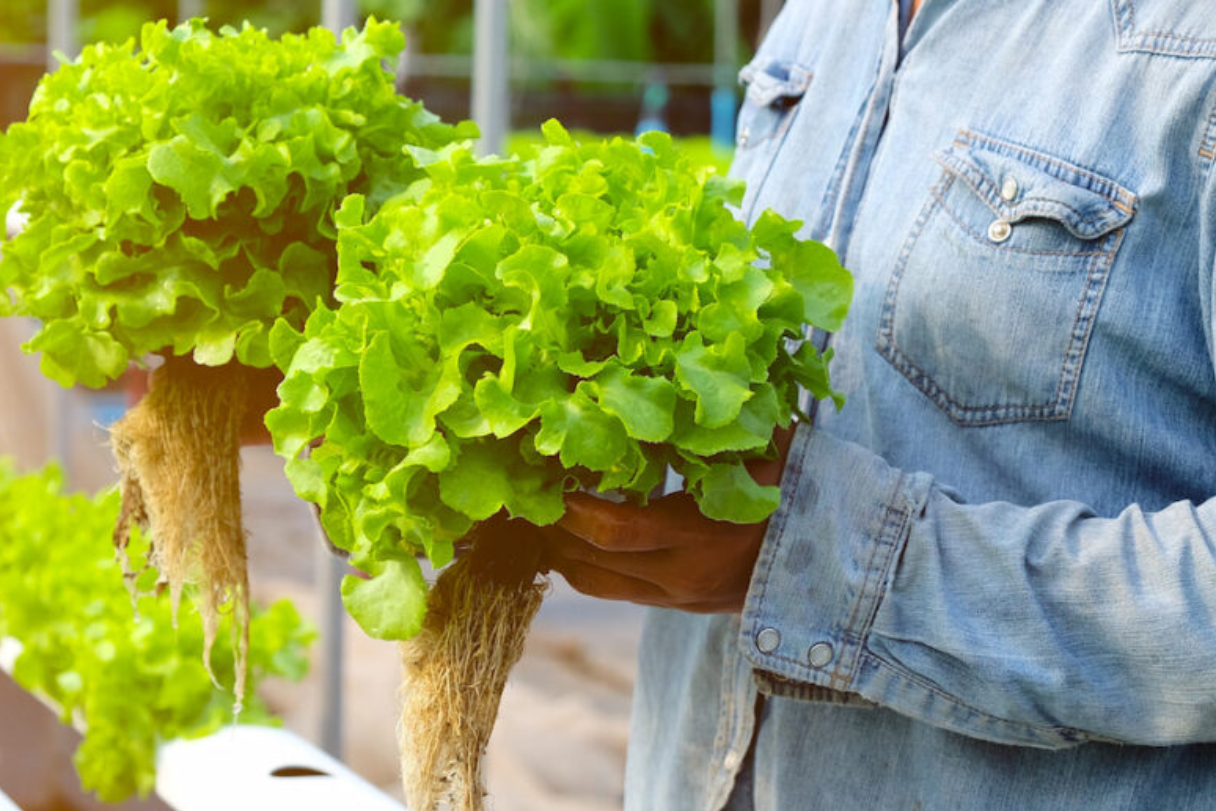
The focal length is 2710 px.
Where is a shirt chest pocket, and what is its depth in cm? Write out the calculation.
Location: (1003, 280)
Edges: (957, 422), (1043, 154)
Size in the image = √((1043 − 957)² + (422 − 154)²) = 281 px
Actual size ≈ 14.0 cm
Distance from the camera = focal length × actual size ÷ size in the image = 2710 × 14.0 ÷ 281 = 135.0 cm
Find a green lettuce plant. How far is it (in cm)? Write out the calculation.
Location: (542, 352)
Edges: (282, 455), (822, 247)
Size in the image = √((822 − 282)² + (455 − 247)²) = 579 px
Actual size ≈ 26.4 cm
Distance from the camera = focal length × actual size ÷ size in the image = 2710 × 26.4 ÷ 579 = 123.6 cm
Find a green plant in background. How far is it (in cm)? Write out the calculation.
Location: (187, 244)
Edges: (208, 649), (231, 30)
Size in the image = √((231 − 208)² + (649 − 30)²) = 619 px
Actual size ≈ 33.9 cm
Distance from the camera = focal length × actual size ÷ size in the image = 2710 × 33.9 ÷ 619 = 148.4 cm
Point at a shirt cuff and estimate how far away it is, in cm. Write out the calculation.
Location: (827, 560)
Edges: (794, 682), (861, 448)
Size in the image = √((861 − 794)² + (682 − 448)²) = 243 px
Actual size ≈ 11.7 cm
Distance from the camera = focal length × actual size ÷ size in the image = 2710 × 11.7 ÷ 243 = 130.5 cm
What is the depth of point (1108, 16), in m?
1.358
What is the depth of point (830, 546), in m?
1.291
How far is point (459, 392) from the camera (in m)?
1.212
